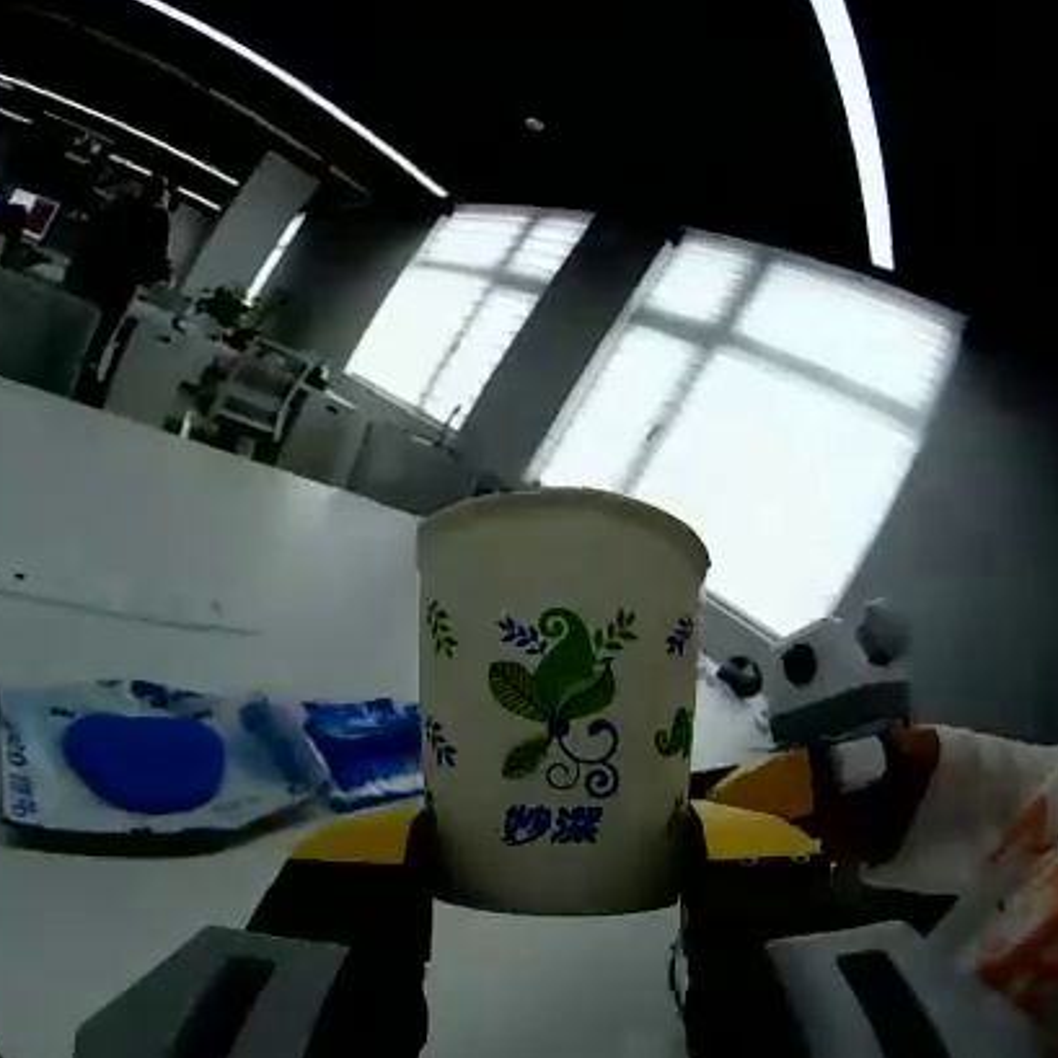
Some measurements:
Set the gripper width for the paper cup: how wide is it in centimetres? Reply in plain English. Close to 5.4 cm.
Can you see whether the paper cup or the smaller blue packet is farther from the camera? Reply in plain English. The smaller blue packet is further.
